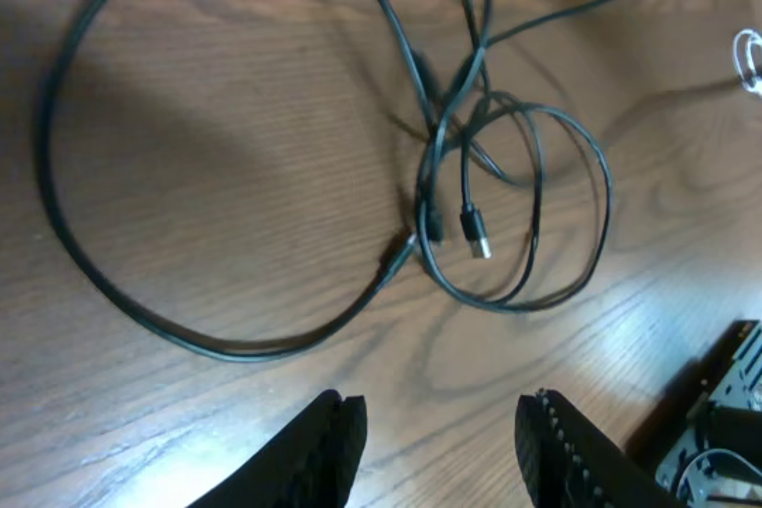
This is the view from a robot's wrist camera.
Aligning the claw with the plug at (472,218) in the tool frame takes 20 millimeters right and 39 millimeters down.
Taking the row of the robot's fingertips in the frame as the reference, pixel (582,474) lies below it.
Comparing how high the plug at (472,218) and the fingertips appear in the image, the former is higher.
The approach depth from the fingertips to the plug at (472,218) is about 211 millimeters.
